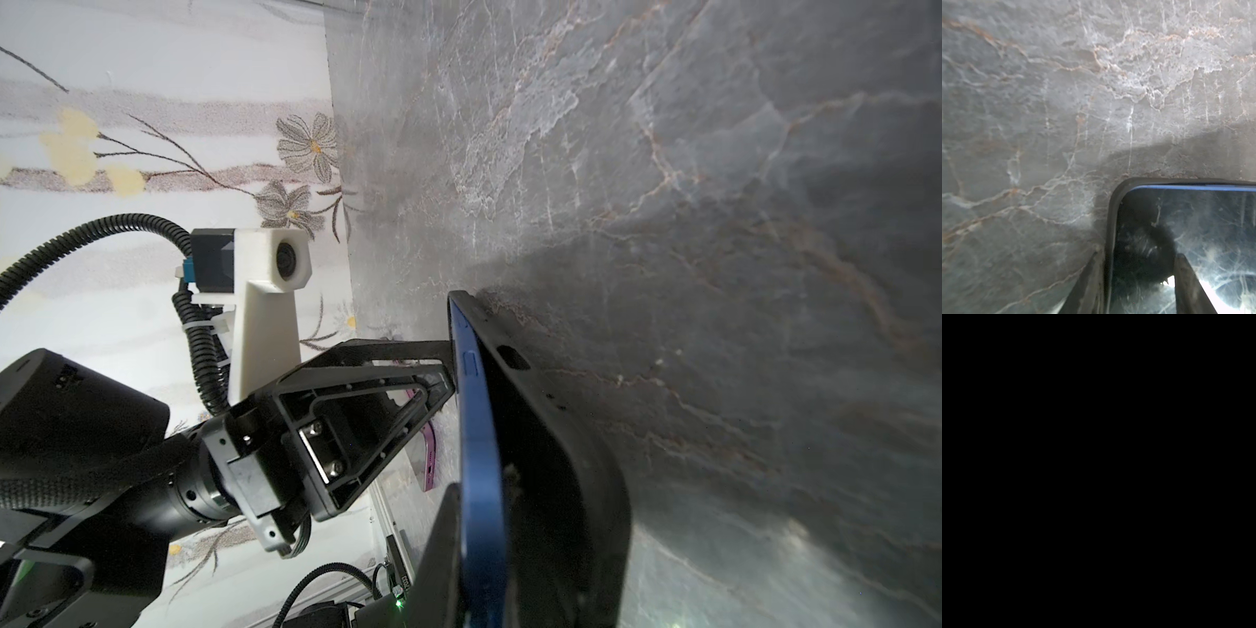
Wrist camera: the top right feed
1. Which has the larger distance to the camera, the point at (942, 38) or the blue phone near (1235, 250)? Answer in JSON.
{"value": "blue phone near (1235, 250)"}
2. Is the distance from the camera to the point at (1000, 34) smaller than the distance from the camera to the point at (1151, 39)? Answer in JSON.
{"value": true}
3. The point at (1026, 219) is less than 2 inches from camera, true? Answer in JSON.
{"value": false}
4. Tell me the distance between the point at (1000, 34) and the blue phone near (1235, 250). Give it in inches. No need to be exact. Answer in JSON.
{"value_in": 5}
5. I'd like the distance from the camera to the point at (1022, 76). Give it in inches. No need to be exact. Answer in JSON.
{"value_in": 3}
